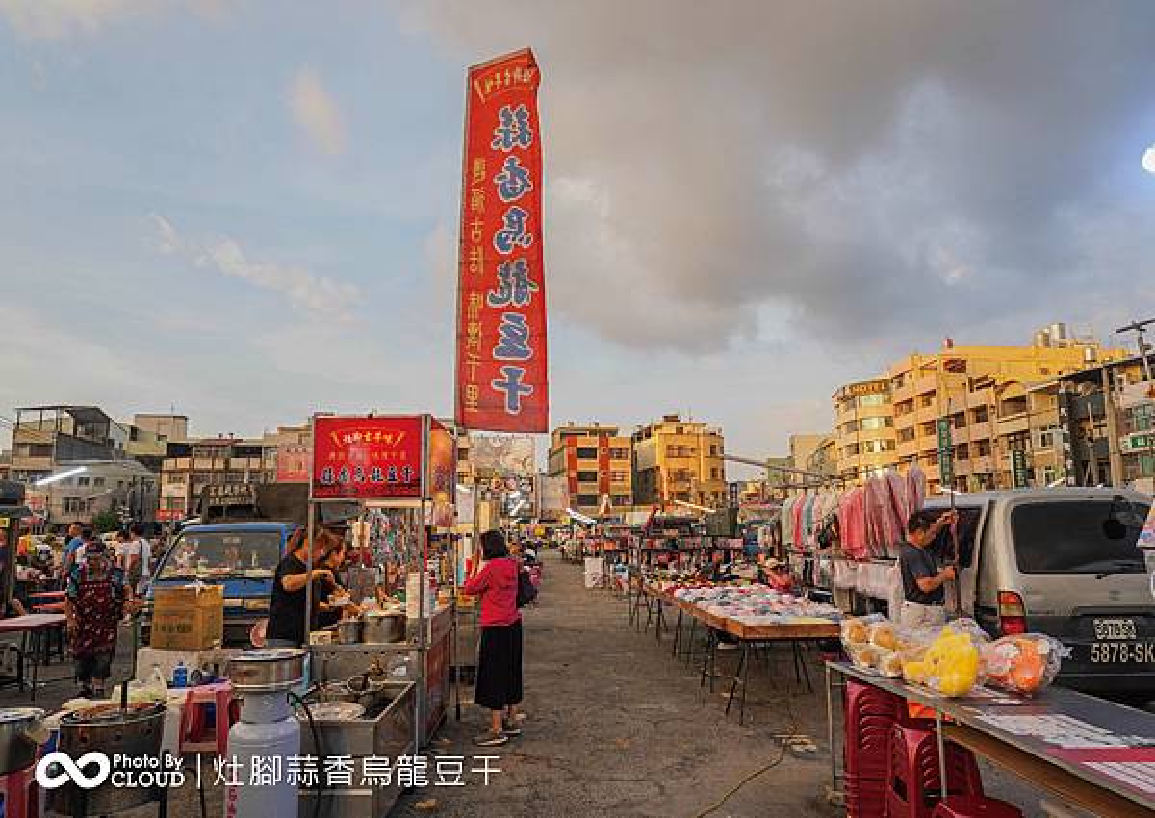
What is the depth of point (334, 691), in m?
5.172
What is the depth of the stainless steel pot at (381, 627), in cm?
614.5
